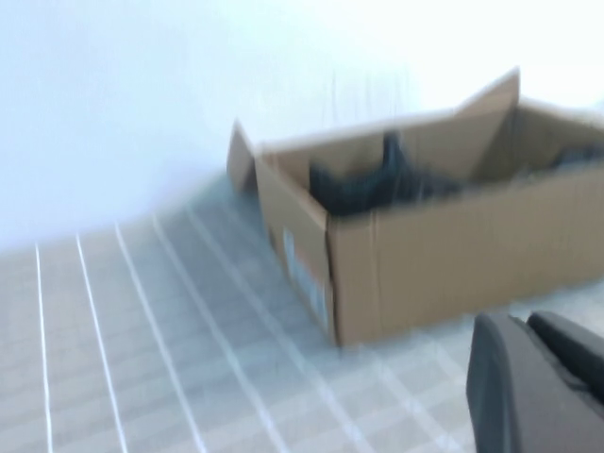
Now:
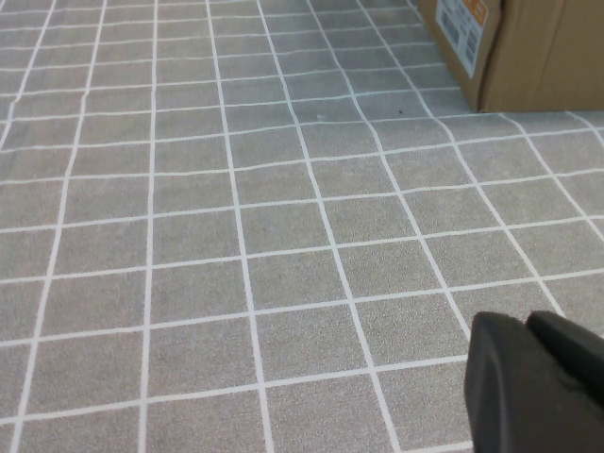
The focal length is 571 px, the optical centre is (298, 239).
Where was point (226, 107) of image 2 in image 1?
[118, 406]
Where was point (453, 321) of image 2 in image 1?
out of view
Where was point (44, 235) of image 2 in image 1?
out of view
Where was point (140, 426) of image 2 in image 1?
out of view
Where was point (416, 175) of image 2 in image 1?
[299, 433]
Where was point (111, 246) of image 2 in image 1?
out of view
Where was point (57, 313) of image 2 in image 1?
out of view
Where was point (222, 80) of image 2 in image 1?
[112, 378]
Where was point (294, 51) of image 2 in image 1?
[176, 328]
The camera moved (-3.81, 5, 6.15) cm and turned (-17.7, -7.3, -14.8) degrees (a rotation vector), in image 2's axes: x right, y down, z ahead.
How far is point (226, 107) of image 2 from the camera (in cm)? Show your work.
Same point in image 1: (118, 406)
Lens distortion: small
Without the rotation = (118, 406) rotated by (17.7, 7.3, 14.8) degrees = (187, 186)
Disparity in y = 186 - 107 = 79 px
Pixels from centre = 186 - 239 = -53 px
Depth = (focal length * move down - pixels from centre * move ahead) / disparity = (571 * 5 - (-53) * 6.15) / 79 = (2855 - (-325.95)) / 79 = 3180.95 / 79 = 40.3 cm
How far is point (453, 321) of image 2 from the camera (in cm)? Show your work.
Same point in image 1: out of view, so can't triangulate
Depth ≈ 26.8 cm
